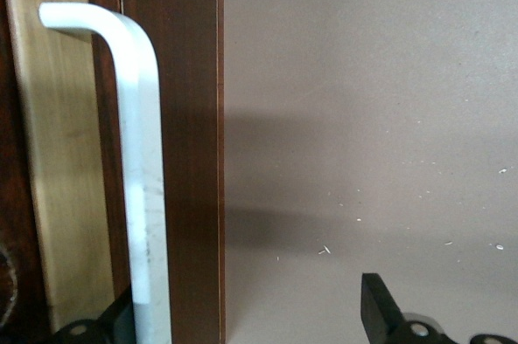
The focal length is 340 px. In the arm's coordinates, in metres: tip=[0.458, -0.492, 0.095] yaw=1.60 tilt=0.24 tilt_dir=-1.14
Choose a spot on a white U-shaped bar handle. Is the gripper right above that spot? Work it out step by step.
White U-shaped bar handle: pixel (129, 43)
Spot straight below the gripper: (299, 218)
Gap right in the picture ≈ -0.025 m
Gap up in the picture ≈ 0.109 m
Picture right, in the arm's axes = (cos(yaw), sin(yaw)) = (cos(1.60), sin(1.60)) = (-0.029, 1.000)
Picture up, in the arm's axes = (-sin(yaw), cos(yaw)) = (-1.000, -0.029)
Move = gap right × picture right + gap up × picture up = -0.025 × (-0.029, 1.000) + 0.109 × (-1.000, -0.029) = (-0.108, -0.028) m
Goal = tip + move = (0.458, -0.492) + (-0.108, -0.028) = (0.350, -0.520) m
Distance to move = √((-0.108)² + (-0.028)²) = 0.112 m
Lined up (within 0.02 m)? 0.112 ≥ 0.02, so no
